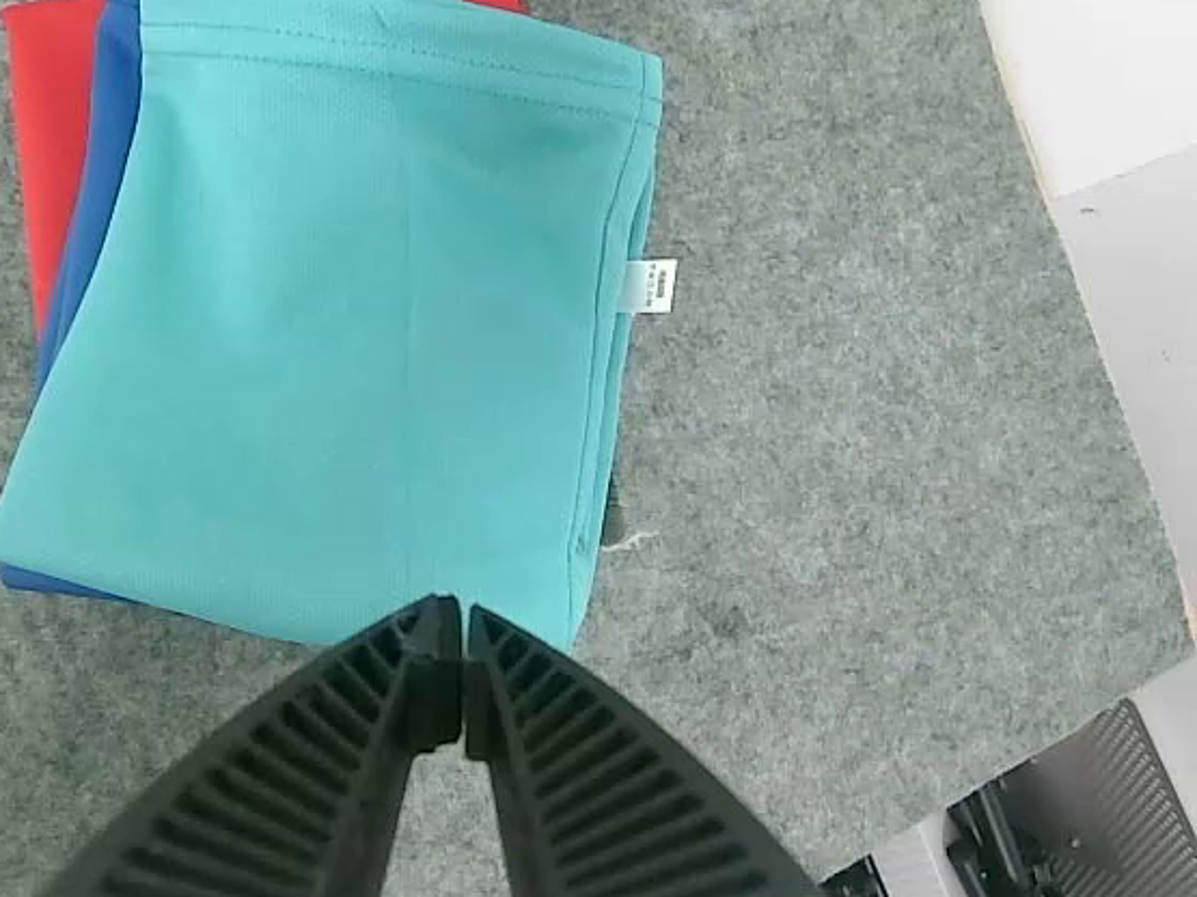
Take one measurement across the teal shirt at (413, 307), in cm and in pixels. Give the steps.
Real size ~ 14.7 cm
Edges: (69, 240), (625, 349)
Size in the image = sqrt((625 - 69)**2 + (349 - 240)**2) = 567 px
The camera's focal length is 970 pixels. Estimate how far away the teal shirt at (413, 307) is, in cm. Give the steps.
Distance = focal length * real size / size in the image = 970 * 14.7 / 567 = 25.1 cm
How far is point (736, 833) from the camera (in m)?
0.09
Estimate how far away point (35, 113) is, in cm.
26.6
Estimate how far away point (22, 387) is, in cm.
28.3
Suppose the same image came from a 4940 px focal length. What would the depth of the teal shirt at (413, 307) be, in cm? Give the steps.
Distance = focal length * real size / size in the image = 4940 * 14.7 / 567 = 128.1 cm
